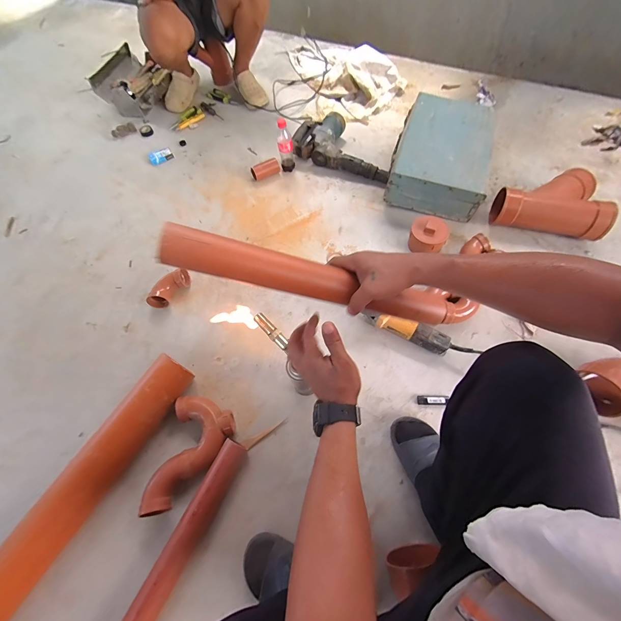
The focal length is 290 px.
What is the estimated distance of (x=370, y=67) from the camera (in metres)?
1.272

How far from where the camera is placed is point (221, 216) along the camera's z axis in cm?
105.5

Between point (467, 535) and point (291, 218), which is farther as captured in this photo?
point (291, 218)

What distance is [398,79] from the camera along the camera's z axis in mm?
1296

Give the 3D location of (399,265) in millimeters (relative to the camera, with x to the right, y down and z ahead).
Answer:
(121, -60, 393)

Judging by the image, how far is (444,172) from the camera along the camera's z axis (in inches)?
35.15

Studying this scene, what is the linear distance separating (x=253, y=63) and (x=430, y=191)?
127.1 cm

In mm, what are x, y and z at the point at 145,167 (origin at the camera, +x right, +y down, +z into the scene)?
(-672, -583, 1180)

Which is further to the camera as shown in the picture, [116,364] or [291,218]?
[291,218]

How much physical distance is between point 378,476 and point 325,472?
40.0 cm

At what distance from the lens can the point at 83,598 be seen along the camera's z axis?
59.0cm

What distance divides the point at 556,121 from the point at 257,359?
1405 mm

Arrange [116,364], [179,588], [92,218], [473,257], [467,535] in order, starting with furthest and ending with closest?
[92,218] → [116,364] → [179,588] → [473,257] → [467,535]

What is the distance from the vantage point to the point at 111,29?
1.699 metres

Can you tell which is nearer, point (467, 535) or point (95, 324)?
point (467, 535)

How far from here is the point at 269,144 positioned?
3.889ft

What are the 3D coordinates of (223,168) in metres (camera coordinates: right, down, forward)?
(-0.349, -0.566, 1.159)

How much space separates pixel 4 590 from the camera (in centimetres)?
58.5

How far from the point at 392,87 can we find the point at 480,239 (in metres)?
0.937

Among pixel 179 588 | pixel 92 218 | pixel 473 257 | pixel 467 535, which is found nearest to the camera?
pixel 467 535

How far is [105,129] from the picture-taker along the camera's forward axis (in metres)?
1.284

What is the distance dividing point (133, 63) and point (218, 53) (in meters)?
0.421

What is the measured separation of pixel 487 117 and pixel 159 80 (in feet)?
4.587
